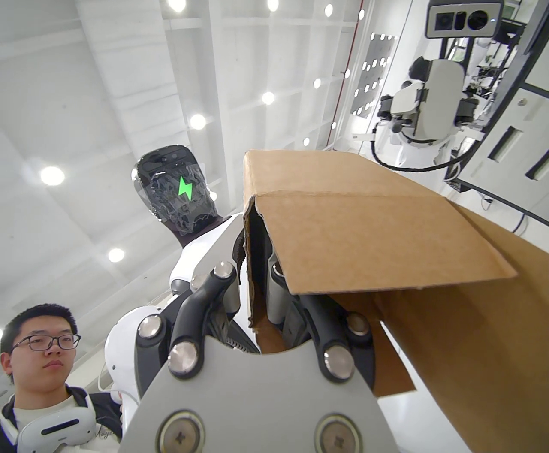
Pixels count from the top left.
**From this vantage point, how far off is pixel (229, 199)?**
Around 466.1 centimeters

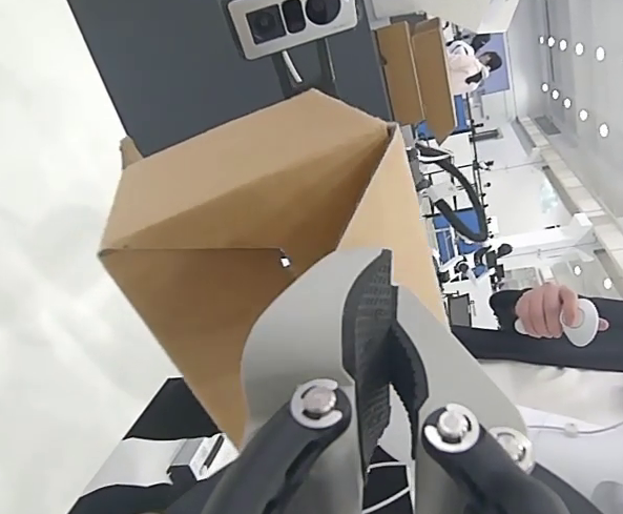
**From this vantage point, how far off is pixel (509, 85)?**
Around 719.7 centimeters

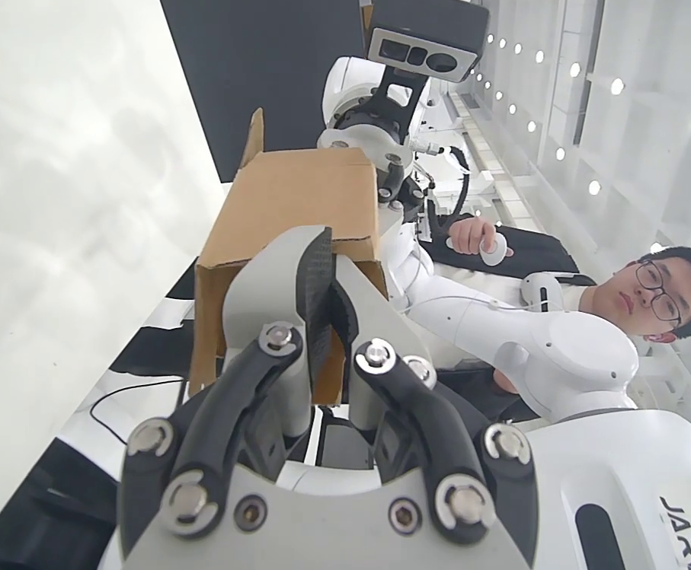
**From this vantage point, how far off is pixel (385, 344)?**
Around 9.3 centimeters

